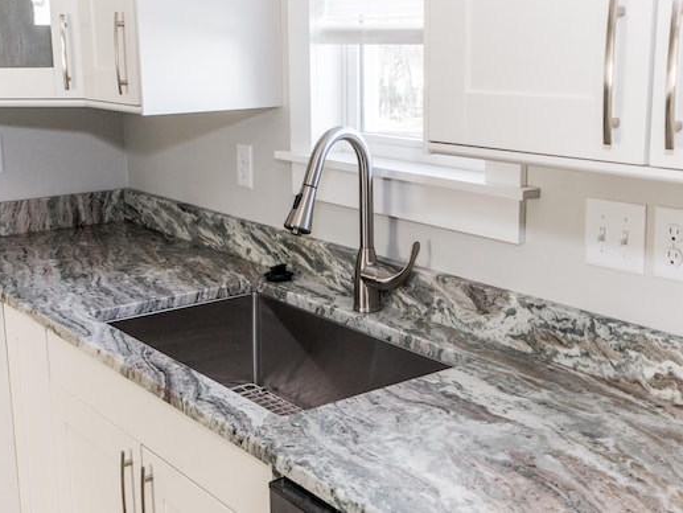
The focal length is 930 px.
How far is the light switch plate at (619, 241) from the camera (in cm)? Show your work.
Edge pixels: (616, 201), (616, 270)
Actual size ≈ 11.0 cm
Size in the image = 270 - 201 = 69 px
Depth = focal length × actual size / size in the image = 930 × 11.0 / 69 = 148.3 cm
